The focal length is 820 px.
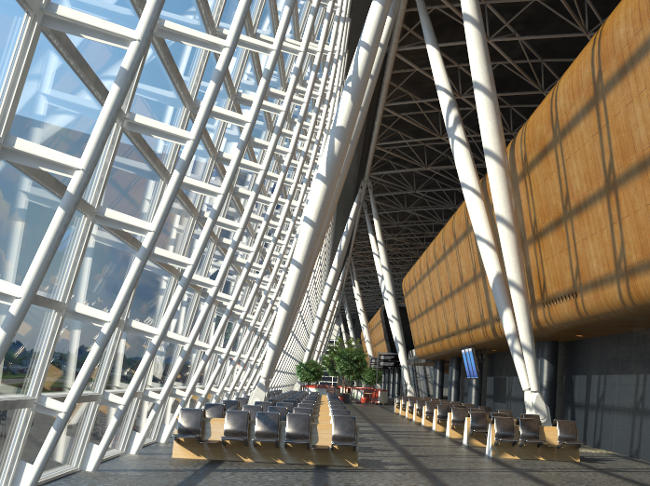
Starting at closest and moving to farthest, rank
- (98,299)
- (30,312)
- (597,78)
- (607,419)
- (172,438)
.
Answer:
1. (30,312)
2. (98,299)
3. (597,78)
4. (172,438)
5. (607,419)

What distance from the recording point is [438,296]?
3769 centimetres

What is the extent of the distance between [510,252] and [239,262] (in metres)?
7.04

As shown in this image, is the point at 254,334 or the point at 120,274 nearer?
the point at 120,274

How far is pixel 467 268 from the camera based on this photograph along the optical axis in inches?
1182

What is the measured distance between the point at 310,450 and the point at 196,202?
4.82 meters

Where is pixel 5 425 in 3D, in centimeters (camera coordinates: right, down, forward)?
(-339, 192, 853)

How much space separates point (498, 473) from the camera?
13920mm

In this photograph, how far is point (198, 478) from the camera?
11346 mm

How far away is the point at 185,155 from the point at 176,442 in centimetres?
644

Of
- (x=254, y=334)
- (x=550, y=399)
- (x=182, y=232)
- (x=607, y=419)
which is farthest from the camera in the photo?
(x=254, y=334)

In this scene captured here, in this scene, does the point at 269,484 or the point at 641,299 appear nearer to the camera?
the point at 269,484

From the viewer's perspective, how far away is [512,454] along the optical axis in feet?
56.2

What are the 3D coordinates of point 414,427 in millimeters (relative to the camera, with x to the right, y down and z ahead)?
(3053, 6261, 27394)

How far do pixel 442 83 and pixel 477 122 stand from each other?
26205 mm

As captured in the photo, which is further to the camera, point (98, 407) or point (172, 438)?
point (172, 438)

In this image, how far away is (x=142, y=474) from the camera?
11.5 m

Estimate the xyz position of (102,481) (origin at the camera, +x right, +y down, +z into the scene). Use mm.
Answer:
(-2941, 3128, 10500)

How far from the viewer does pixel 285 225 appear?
3133 centimetres

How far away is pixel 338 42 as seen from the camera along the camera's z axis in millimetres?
23938

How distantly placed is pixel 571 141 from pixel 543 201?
2.72 metres

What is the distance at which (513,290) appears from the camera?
21686 millimetres

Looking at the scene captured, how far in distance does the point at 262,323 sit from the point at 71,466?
14030 millimetres
